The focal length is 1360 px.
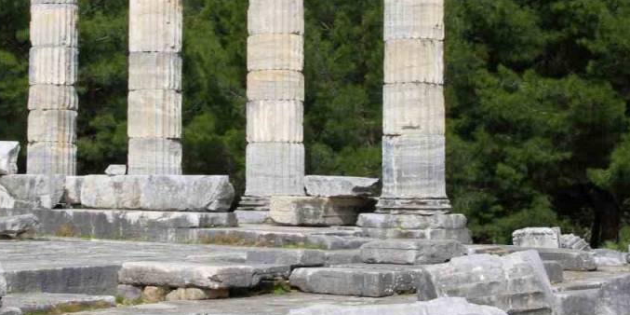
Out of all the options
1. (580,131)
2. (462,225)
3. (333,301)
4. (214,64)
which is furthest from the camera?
(214,64)

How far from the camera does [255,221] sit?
789 inches

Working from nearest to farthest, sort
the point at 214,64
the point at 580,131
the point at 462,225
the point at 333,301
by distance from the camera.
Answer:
the point at 333,301, the point at 462,225, the point at 580,131, the point at 214,64

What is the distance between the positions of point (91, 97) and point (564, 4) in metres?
12.8

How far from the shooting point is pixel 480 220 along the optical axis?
75.2ft

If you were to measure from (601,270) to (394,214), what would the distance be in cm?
435

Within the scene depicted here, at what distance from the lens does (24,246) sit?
52.9ft

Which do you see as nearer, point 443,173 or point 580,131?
point 443,173

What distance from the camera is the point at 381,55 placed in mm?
25332

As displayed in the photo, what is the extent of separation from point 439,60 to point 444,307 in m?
12.8

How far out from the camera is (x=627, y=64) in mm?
21584

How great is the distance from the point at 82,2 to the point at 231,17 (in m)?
5.12

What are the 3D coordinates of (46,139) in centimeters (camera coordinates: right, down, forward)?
(-451, -31, 2283)

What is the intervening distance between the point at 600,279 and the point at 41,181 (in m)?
9.81

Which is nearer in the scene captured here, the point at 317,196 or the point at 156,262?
the point at 156,262

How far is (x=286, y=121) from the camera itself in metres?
20.8

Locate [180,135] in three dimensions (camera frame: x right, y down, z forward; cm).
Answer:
(-216, -35, 2176)

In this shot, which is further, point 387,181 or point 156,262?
point 387,181

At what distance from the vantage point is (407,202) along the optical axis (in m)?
18.3

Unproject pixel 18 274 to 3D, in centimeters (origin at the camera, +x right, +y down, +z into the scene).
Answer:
(-234, 92, 1069)

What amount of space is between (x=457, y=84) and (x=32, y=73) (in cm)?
733

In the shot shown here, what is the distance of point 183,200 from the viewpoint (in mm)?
18366

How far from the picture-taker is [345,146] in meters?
25.7
